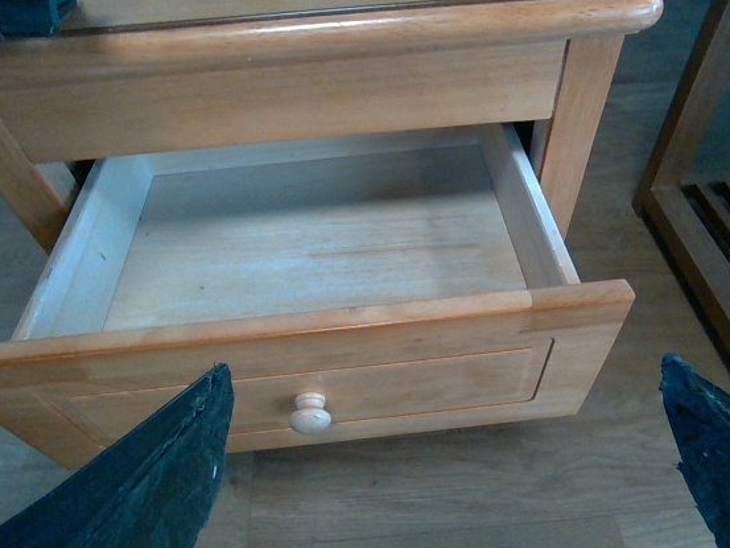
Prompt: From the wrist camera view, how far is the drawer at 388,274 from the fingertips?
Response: 34.5 cm

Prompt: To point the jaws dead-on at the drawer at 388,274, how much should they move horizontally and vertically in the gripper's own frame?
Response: left by 1.4 cm, then down by 16.3 cm

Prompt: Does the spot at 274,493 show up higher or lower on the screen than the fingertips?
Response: lower

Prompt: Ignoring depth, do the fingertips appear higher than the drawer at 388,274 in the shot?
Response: no

